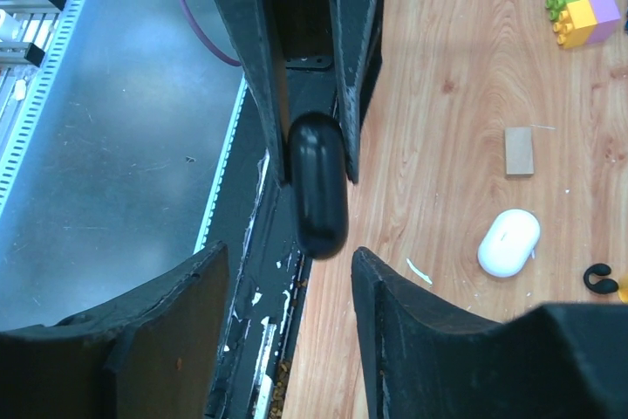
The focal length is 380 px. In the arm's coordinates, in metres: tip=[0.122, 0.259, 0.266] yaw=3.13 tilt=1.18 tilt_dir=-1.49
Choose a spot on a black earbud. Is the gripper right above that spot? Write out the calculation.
Black earbud: at (604, 287)
Going straight down, the gripper lands at: (298, 258)
Offset right in the image ≈ 0.218 m
Offset up in the image ≈ 0.001 m
Image right, in the arm's axes = (cos(yaw), sin(yaw)) = (cos(3.13), sin(3.13)) = (-1.000, 0.012)
Image up, in the arm's axes = (-sin(yaw), cos(yaw)) = (-0.012, -1.000)
Move = offset right · image right + offset up · image up = 0.218 · (-1.000, 0.012) + 0.001 · (-0.012, -1.000) = (-0.218, 0.002) m
Target = tip + move = (0.122, 0.259) + (-0.218, 0.002) = (-0.096, 0.261) m
Length of the move = √((-0.218)² + 0.002²) = 0.218 m
Lined up (within 0.02 m)? 0.218 ≥ 0.02, so no
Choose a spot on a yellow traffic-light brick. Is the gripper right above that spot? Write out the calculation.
Yellow traffic-light brick: at (576, 24)
Going straight down, the gripper lands at: (298, 258)
Offset right in the image ≈ 0.233 m
Offset up in the image ≈ 0.254 m
Image right, in the arm's axes = (cos(yaw), sin(yaw)) = (cos(3.13), sin(3.13)) = (-1.000, 0.012)
Image up, in the arm's axes = (-sin(yaw), cos(yaw)) = (-0.012, -1.000)
Move = offset right · image right + offset up · image up = 0.233 · (-1.000, 0.012) + 0.254 · (-0.012, -1.000) = (-0.236, -0.251) m
Target = tip + move = (0.122, 0.259) + (-0.236, -0.251) = (-0.114, 0.008) m
Length of the move = √((-0.236)² + (-0.251)²) = 0.345 m
Lined up (within 0.02 m)? 0.345 ≥ 0.02, so no
